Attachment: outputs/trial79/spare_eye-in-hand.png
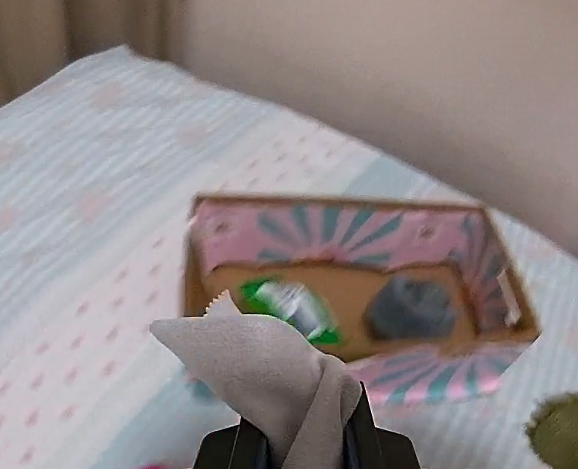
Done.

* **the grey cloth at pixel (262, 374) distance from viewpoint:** 112 millimetres.
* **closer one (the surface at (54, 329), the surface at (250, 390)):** The surface at (250, 390).
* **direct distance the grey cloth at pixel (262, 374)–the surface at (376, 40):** 752 millimetres.
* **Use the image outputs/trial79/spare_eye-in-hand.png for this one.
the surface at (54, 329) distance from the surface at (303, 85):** 651 millimetres.
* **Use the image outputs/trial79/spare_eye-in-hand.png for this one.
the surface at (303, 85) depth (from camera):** 892 millimetres.
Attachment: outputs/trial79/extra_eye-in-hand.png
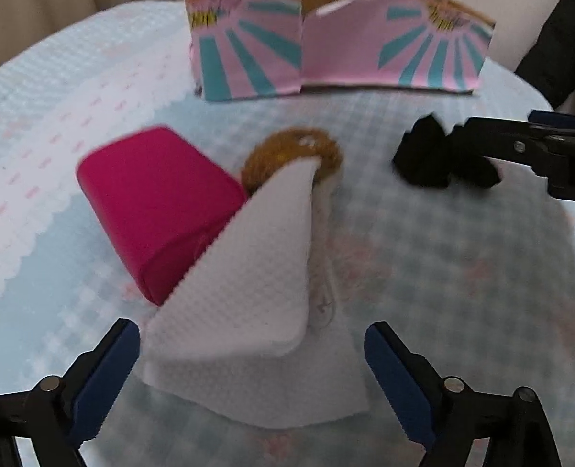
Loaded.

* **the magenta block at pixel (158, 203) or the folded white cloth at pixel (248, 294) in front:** The folded white cloth.
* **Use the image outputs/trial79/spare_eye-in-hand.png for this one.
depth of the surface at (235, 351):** 117 millimetres.
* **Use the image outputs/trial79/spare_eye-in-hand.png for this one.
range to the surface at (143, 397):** 413 millimetres.
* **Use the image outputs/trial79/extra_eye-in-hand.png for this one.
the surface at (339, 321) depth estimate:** 132 millimetres.
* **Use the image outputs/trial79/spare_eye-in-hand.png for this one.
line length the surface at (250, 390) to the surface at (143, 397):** 352 millimetres.
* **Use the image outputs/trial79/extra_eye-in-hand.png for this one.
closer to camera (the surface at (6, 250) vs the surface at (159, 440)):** The surface at (159, 440).
